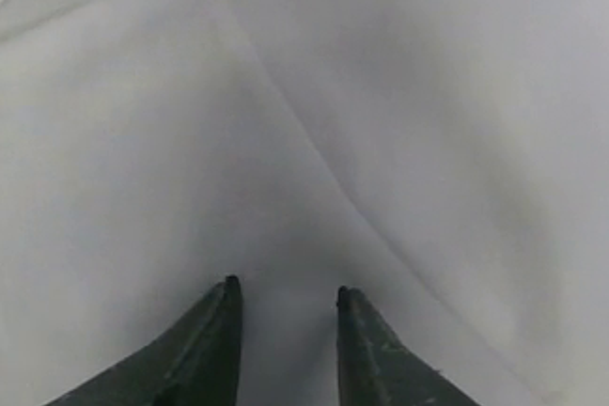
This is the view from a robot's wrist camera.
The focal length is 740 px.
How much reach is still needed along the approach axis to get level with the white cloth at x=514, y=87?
Ignoring sideways offset, the white cloth at x=514, y=87 is ahead of the fingertips along the approach axis by 4.4cm.

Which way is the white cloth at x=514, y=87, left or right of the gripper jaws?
For alignment with the white cloth at x=514, y=87, the direction of travel is right.

